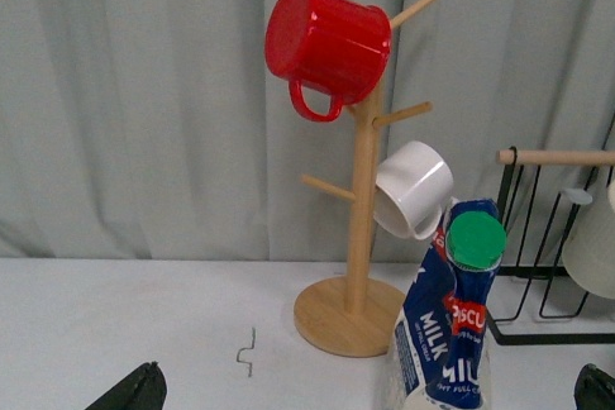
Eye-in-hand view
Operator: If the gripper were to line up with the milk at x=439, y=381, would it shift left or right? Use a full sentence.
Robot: Relative to my fingers, the milk at x=439, y=381 is on my right.
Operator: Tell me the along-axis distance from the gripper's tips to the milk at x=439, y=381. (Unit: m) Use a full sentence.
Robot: Counting only the direction the gripper points, the milk at x=439, y=381 is ahead of the jaw tips by 0.135 meters.
